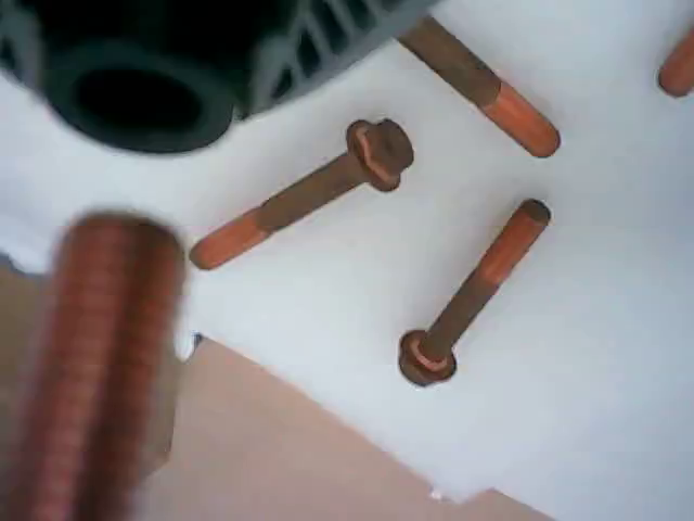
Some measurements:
Pixel (504,382) lies at roughly 10.6 inches from the camera.
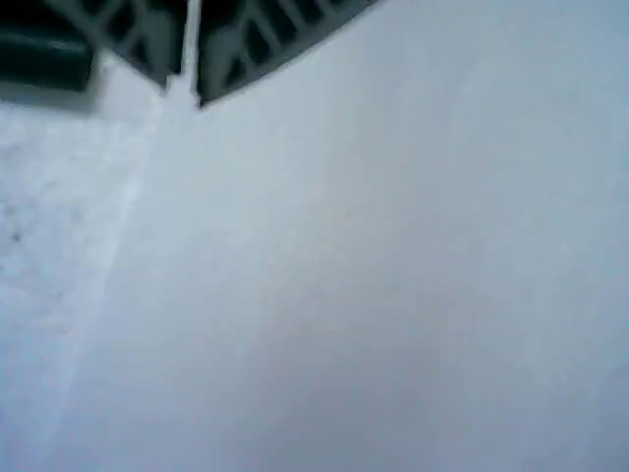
Pixel (566,358) lies at roughly 10.7 inches from the camera.
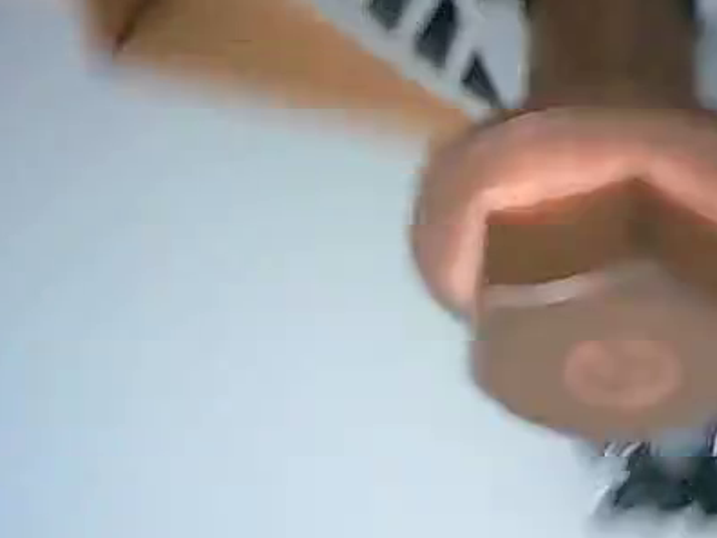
Pixel (258,479) lies at roughly 15.5 inches from the camera.
